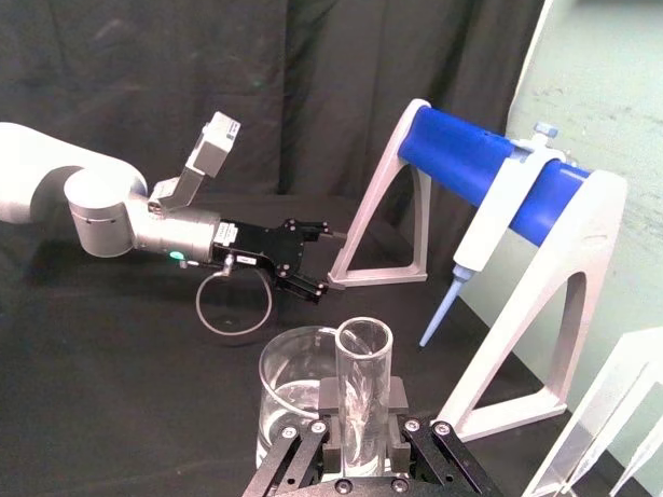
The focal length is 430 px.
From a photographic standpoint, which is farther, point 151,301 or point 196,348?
point 151,301

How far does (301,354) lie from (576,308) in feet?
0.85

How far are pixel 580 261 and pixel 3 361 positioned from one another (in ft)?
1.82

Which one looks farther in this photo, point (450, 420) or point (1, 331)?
point (1, 331)

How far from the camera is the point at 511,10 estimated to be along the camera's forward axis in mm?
843

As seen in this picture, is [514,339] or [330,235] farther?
[330,235]

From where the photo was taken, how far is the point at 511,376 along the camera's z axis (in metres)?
0.53

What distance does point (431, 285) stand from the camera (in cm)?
69.8

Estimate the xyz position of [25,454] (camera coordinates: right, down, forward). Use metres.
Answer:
(-0.256, 0.172, 0.348)

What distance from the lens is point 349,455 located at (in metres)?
0.14

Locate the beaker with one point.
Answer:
(291, 375)

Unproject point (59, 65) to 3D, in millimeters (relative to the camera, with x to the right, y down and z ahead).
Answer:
(-467, -316, 723)

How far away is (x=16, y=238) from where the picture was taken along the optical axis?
876 mm

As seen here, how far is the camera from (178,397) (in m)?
0.42

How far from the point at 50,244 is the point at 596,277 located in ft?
2.28

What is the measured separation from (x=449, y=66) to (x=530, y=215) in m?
0.64

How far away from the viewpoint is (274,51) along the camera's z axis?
79.4cm

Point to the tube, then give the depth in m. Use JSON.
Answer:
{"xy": [363, 391], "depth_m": 0.126}

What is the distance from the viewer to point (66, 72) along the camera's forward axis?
0.73 m
